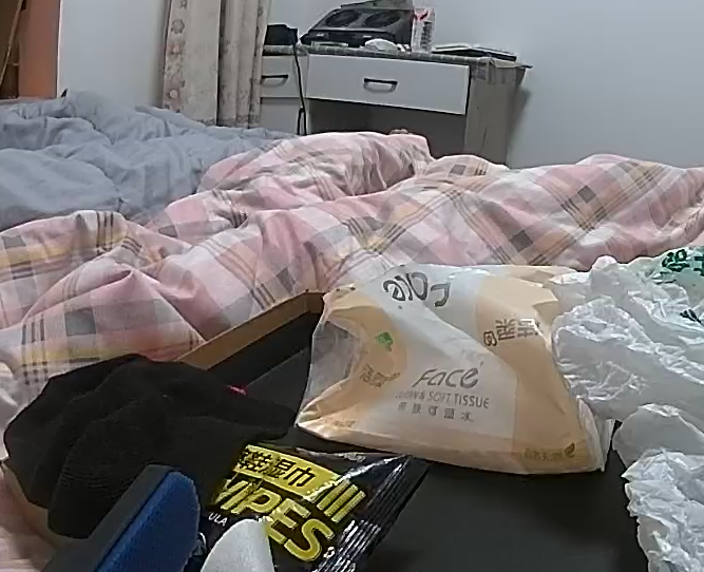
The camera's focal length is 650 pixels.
(1) What is the direct line distance between the point at (289,131) and the point at (622,56), in meters? Answer in JSON.
Solution: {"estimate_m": 1.18}
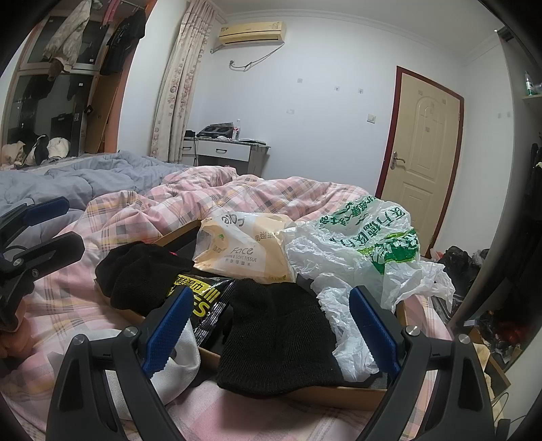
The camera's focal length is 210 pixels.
(2) What is the direct line distance between the point at (426,150) and the point at (438,144), in meters? Answer in JSON.
Solution: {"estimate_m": 0.19}
